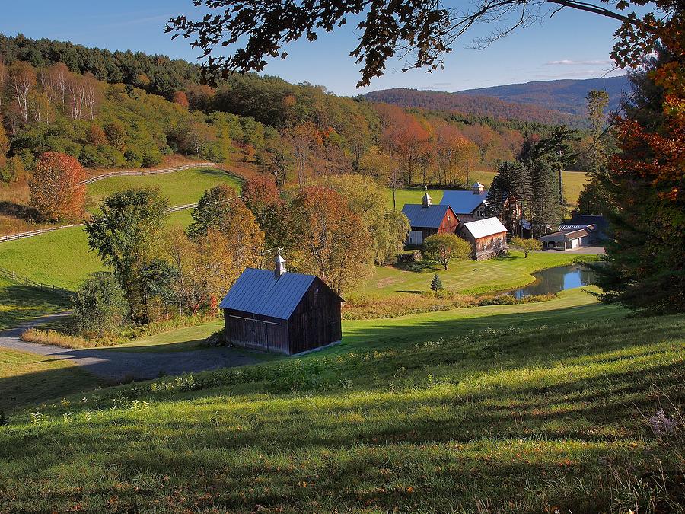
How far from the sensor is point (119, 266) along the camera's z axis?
45594 millimetres

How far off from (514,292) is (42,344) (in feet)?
145

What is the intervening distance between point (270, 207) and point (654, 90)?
138 feet

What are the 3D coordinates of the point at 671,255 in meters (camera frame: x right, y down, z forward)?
(13.77, -0.06, 21.56)

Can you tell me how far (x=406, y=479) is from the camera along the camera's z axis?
5.72 m

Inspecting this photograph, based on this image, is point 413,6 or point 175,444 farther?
point 175,444

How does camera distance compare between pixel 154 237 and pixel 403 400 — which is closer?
pixel 403 400

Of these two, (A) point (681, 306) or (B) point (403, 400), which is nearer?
(B) point (403, 400)

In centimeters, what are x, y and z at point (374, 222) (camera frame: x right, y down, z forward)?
(381, -403, 6062)

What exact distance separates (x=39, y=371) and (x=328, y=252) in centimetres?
2522

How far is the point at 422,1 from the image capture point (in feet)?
23.1

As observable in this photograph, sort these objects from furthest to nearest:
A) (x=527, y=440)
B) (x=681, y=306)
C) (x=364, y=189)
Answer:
(x=364, y=189) > (x=681, y=306) > (x=527, y=440)

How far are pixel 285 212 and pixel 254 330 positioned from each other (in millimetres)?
22157

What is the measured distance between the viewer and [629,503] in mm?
4078

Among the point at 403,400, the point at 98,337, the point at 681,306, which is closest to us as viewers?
the point at 403,400

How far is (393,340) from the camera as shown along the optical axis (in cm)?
2750

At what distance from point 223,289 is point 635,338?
37988mm

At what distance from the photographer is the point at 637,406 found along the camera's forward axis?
7.46 m

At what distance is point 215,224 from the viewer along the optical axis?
166 feet

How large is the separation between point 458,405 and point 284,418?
3.33m

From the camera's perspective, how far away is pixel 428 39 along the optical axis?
289 inches

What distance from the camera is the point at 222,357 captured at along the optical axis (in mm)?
30516

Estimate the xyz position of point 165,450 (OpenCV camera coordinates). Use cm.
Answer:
(-282, 308, 822)
